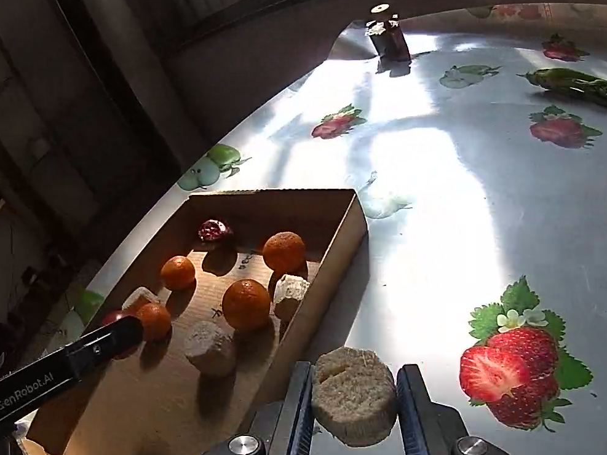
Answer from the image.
Question: Is the tan round chunk more than 12 millimeters in width?
[a] No [b] Yes
Answer: [b] Yes

Question: Distance from camera: which is greater, the box or the small dark bottle?
[a] the box [b] the small dark bottle
Answer: [b] the small dark bottle

Question: Nearer to camera: the tan round chunk, or the glossy fruit-print cloth?
[a] the glossy fruit-print cloth [b] the tan round chunk
Answer: [b] the tan round chunk

